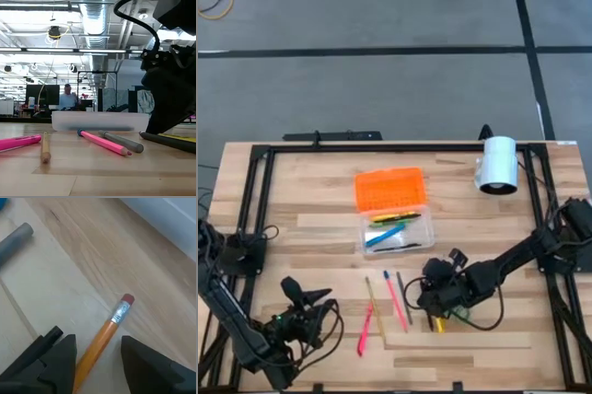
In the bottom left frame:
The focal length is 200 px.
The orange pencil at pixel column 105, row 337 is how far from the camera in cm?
~11 cm.
